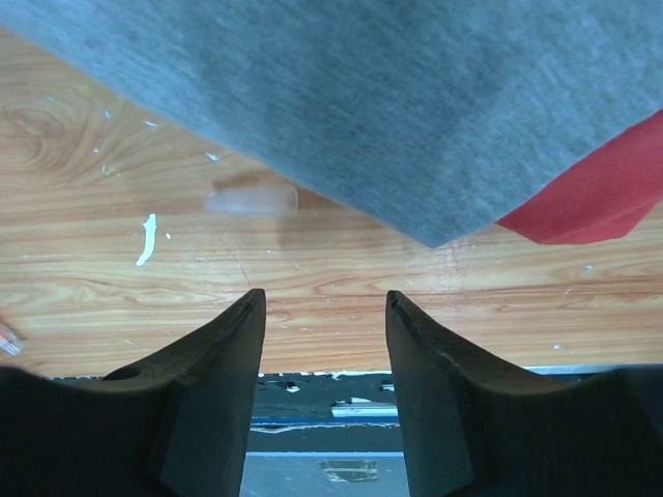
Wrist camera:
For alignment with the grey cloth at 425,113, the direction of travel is right.
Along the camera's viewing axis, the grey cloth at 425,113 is 90 millimetres out.
